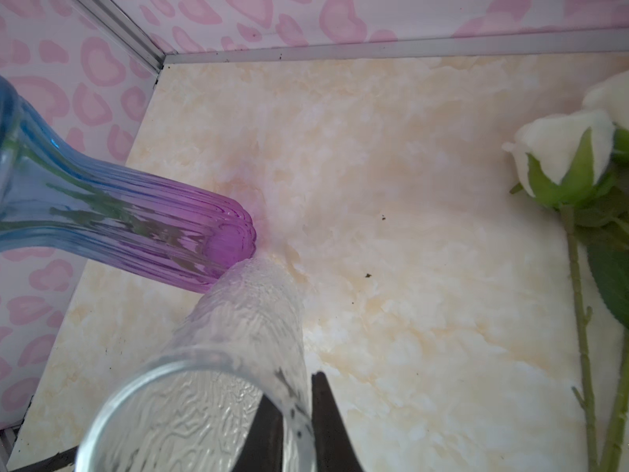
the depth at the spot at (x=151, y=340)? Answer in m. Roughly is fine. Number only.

0.34

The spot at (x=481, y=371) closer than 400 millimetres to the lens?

Yep.

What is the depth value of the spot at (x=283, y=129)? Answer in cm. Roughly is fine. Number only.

33

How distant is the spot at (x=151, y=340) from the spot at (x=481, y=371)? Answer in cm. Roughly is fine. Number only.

37

